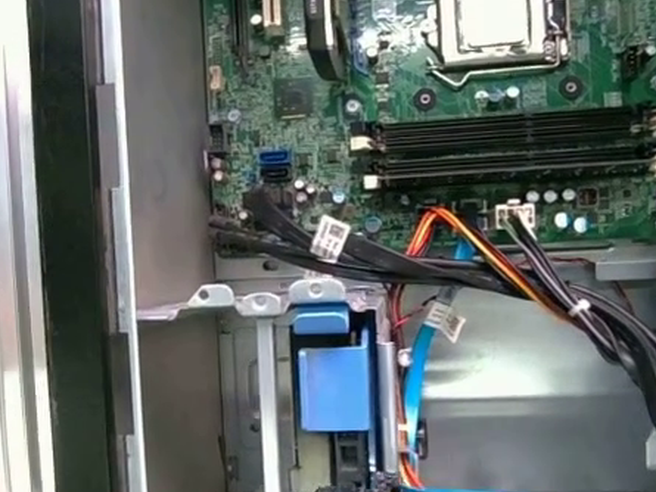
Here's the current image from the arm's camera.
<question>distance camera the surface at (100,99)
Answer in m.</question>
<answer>The surface at (100,99) sits about 0.178 meters away.</answer>
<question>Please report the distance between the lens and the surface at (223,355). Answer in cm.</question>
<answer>About 34.2 centimeters.</answer>
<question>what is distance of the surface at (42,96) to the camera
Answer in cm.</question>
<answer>Maybe 17.5 centimeters.</answer>
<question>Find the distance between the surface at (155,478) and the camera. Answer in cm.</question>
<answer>Roughly 23.0 centimeters from the viewpoint.</answer>
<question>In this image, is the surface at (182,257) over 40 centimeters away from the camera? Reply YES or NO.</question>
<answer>NO</answer>
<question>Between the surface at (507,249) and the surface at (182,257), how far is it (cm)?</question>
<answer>My estimate is 16.0 centimeters.</answer>
